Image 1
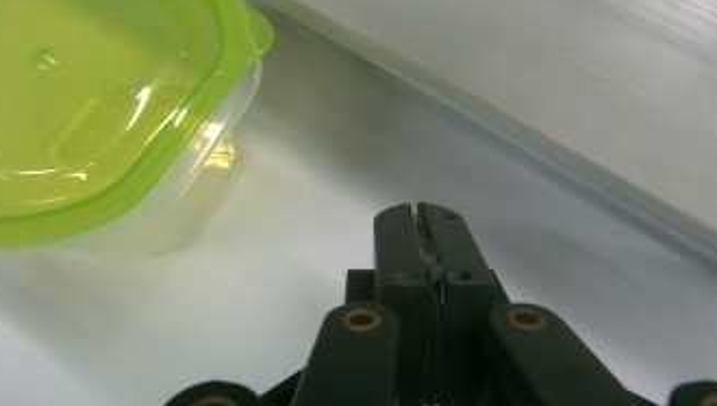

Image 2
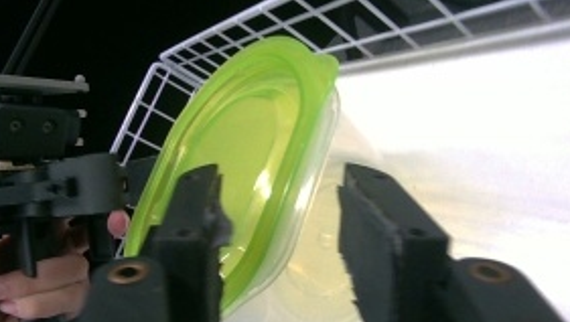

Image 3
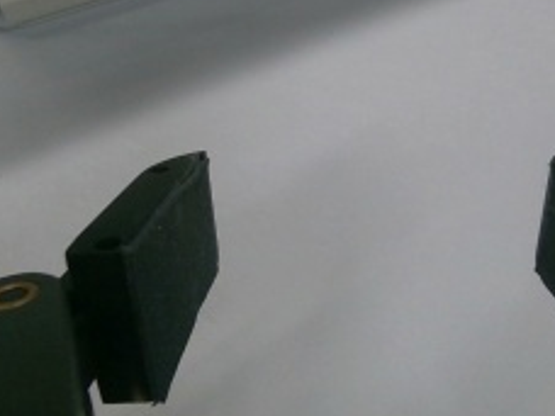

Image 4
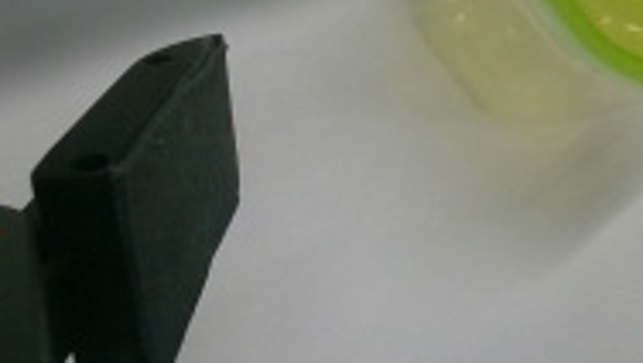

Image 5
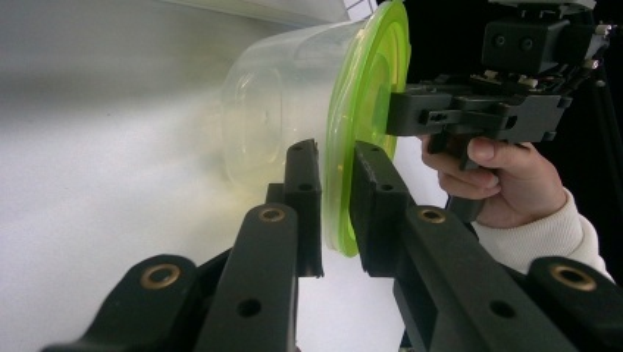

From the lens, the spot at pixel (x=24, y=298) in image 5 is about 3.4 inches away.
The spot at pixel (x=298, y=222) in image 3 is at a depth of 7.0 inches.
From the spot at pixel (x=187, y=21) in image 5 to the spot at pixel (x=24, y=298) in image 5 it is 5.4 inches.
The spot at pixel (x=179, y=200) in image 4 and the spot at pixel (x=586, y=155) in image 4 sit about 7.2 inches from each other.
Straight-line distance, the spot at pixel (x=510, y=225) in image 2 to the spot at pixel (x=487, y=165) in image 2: 0.8 inches.
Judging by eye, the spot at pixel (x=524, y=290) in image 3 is 7.0 inches from the camera.
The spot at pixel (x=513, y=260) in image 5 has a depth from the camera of 10.4 inches.
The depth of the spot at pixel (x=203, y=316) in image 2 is 3.0 inches.
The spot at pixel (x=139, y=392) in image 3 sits 3.2 inches from the camera.
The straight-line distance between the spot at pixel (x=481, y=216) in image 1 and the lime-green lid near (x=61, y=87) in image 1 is 5.3 inches.
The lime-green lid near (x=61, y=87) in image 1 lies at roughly 5.2 inches from the camera.
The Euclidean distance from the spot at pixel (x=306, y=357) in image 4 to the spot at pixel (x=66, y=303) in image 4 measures 4.2 inches.
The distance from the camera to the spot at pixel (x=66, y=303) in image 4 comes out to 3.2 inches.
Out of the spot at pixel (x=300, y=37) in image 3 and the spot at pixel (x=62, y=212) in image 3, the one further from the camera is the spot at pixel (x=300, y=37) in image 3.
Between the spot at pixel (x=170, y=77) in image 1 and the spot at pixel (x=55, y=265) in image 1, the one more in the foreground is the spot at pixel (x=170, y=77) in image 1.
